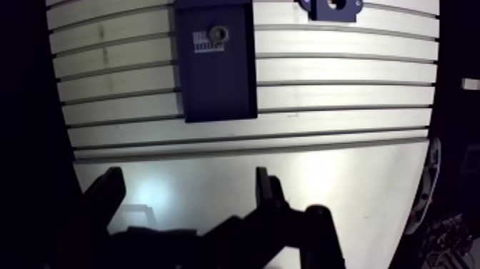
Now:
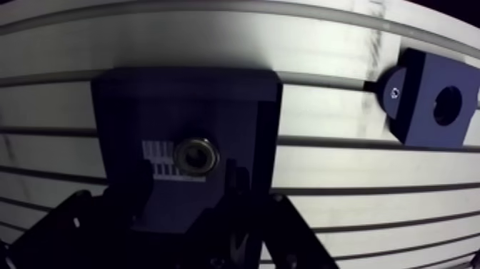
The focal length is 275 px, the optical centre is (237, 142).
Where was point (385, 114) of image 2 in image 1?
[306, 11]
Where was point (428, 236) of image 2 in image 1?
[370, 96]
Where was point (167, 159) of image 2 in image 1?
[205, 40]
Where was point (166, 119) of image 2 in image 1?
[204, 20]
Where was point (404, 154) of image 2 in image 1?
[324, 33]
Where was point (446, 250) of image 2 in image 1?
[393, 114]
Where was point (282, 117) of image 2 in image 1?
[256, 16]
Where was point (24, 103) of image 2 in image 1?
[123, 25]
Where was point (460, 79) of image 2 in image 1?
out of view
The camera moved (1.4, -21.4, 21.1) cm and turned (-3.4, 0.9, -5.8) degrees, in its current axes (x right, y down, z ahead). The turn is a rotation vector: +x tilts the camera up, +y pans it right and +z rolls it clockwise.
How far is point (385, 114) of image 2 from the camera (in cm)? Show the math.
Same point in image 1: (306, 11)
Lens distortion: too large to triangulate
Depth by eye ≈ 20.3 cm
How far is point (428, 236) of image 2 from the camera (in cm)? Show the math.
Same point in image 1: (370, 96)
Lens distortion: too large to triangulate
Depth by eye ≈ 27.7 cm
